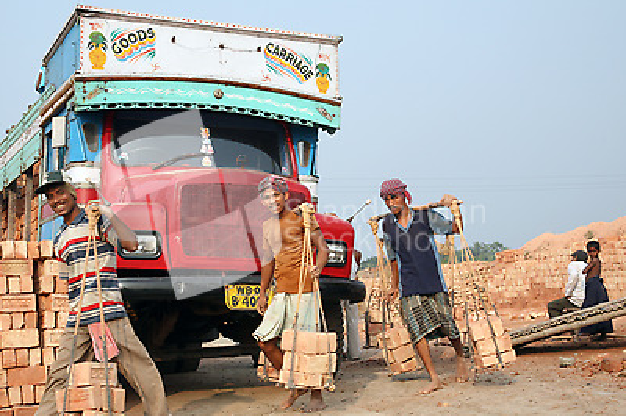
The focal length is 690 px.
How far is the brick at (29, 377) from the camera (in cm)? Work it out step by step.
Edges: (6, 377), (46, 374)
Actual span ≈ 32.0 cm
Apparent span = √((46 − 6)² + (377 − 374)²) = 40 px
Depth = focal length × actual span / apparent span = 690 × 32.0 / 40 = 552.0 cm
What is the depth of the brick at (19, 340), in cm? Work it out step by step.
Edges: (0, 340), (39, 337)
Actual span ≈ 32.0 cm
Apparent span = √((39 − 0)² + (340 − 337)²) = 39 px
Depth = focal length × actual span / apparent span = 690 × 32.0 / 39 = 566.2 cm
